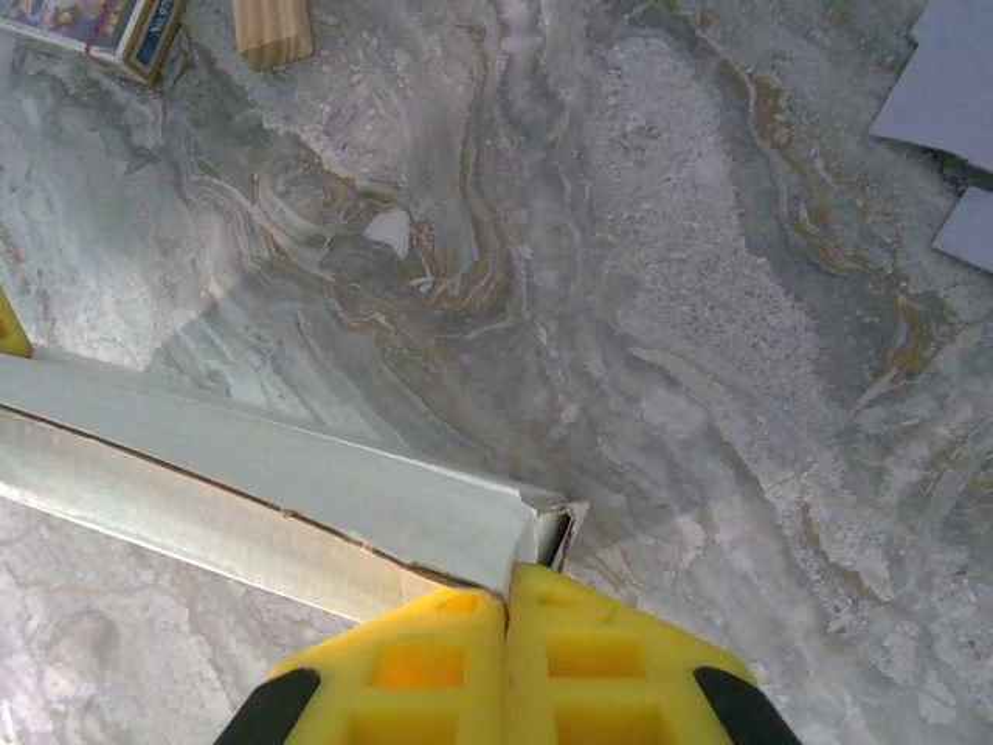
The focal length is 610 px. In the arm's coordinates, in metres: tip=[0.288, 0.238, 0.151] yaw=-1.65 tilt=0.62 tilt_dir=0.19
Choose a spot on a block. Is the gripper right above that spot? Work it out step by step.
Block: pixel (273, 38)
Where the gripper would land: (572, 522)
Offset right in the picture: about -0.116 m
Offset up in the picture: about 0.202 m
Picture right, in the arm's axes = (cos(yaw), sin(yaw)) = (cos(-1.65), sin(-1.65)) = (-0.079, -0.997)
Picture up, in the arm's axes = (-sin(yaw), cos(yaw)) = (0.997, -0.079)
Move = offset right * picture right + offset up * picture up = -0.116 * (-0.079, -0.997) + 0.202 * (0.997, -0.079) = (0.211, 0.100) m
Goal = tip + move = (0.288, 0.238) + (0.211, 0.100) = (0.499, 0.338) m
Length of the move = sqrt(0.211^2 + 0.100^2) = 0.233 m
Lined up (within 0.02 m)? 0.233 >= 0.02, so no
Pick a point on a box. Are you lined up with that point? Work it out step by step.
Box: pixel (126, 34)
Where the gripper would land: (572, 522)
Offset right in the picture: about -0.185 m
Offset up in the picture: about 0.212 m
Picture right, in the arm's axes = (cos(yaw), sin(yaw)) = (cos(-1.65), sin(-1.65)) = (-0.079, -0.997)
Picture up, in the arm's axes = (-sin(yaw), cos(yaw)) = (0.997, -0.079)
Move = offset right * picture right + offset up * picture up = -0.185 * (-0.079, -0.997) + 0.212 * (0.997, -0.079) = (0.226, 0.168) m
Goal = tip + move = (0.288, 0.238) + (0.226, 0.168) = (0.514, 0.406) m
Length of the move = sqrt(0.226^2 + 0.168^2) = 0.282 m
Lined up (within 0.02 m)? 0.282 >= 0.02, so no
